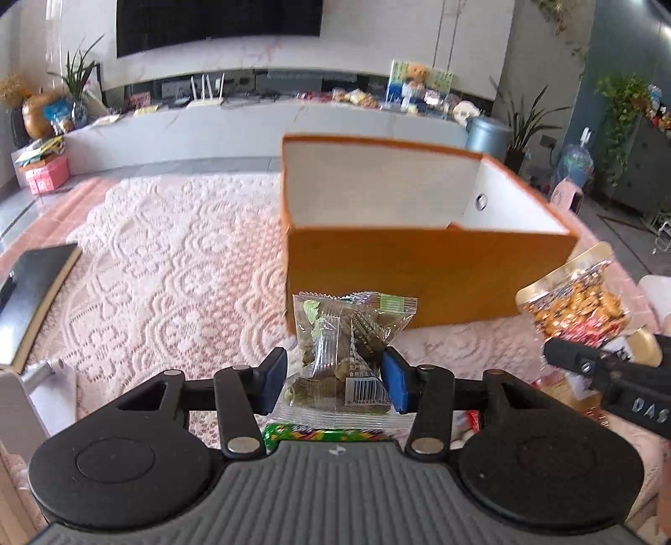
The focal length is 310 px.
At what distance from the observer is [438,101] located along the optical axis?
5.030 feet

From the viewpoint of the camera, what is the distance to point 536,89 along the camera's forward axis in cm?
154.0

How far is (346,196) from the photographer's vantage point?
0.41 meters

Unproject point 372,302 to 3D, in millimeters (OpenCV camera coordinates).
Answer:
(16, 10, 144)

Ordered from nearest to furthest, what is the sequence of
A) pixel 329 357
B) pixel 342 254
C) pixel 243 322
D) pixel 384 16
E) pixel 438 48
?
1. pixel 329 357
2. pixel 342 254
3. pixel 243 322
4. pixel 384 16
5. pixel 438 48

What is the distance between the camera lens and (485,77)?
1.51 m

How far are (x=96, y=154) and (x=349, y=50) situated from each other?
62.19 inches

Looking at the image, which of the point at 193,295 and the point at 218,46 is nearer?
the point at 193,295

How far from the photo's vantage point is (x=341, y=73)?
5.018 ft

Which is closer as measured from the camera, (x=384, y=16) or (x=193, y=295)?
(x=193, y=295)

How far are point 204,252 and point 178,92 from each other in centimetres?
170.4

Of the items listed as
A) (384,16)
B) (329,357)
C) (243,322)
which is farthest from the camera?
(384,16)

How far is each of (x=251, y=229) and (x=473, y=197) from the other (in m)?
0.33

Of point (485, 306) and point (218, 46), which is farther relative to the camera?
point (218, 46)

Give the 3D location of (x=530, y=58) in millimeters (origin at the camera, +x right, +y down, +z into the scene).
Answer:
(1271, -1481, 1379)

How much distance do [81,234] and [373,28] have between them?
1.73 m

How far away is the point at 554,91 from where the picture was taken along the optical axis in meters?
1.53

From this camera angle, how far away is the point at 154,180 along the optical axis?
475mm

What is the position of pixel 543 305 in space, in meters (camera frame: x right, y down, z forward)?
(0.139, 0.017, 0.180)

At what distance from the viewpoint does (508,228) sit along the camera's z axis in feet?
1.19

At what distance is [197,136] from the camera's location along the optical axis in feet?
4.64

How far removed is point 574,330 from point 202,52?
1.95m

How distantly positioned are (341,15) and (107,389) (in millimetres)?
1850
